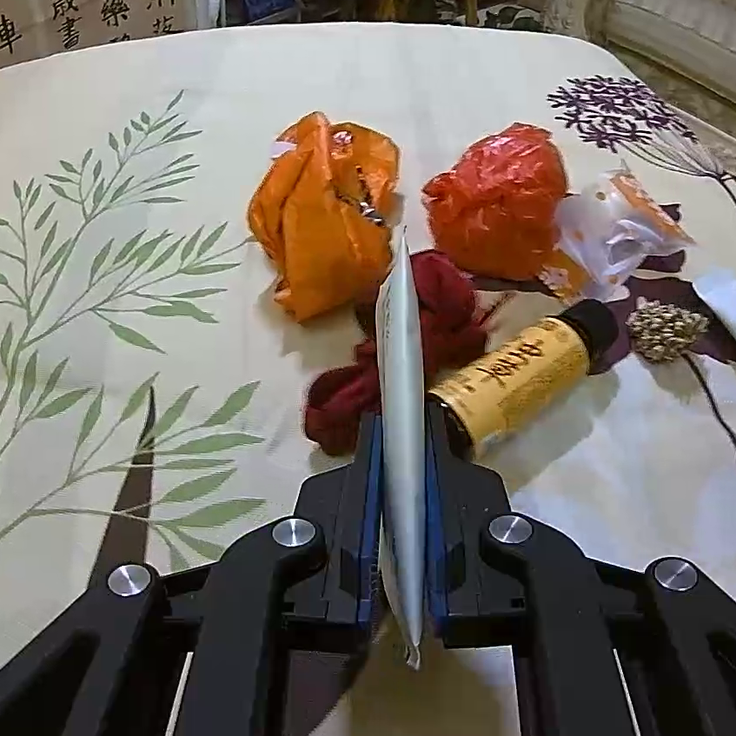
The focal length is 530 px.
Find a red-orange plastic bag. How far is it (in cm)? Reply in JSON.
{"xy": [491, 208], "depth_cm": 17.8}
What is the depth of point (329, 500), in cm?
8.9
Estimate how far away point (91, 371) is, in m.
0.159
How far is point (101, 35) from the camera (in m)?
0.767
